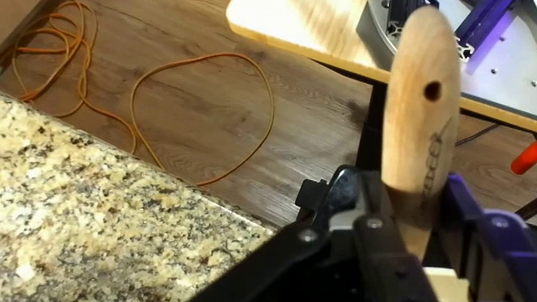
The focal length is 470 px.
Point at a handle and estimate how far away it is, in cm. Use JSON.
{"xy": [420, 116], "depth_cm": 14.2}
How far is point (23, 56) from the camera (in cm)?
145.7
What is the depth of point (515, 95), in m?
0.442
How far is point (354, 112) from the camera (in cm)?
144.7
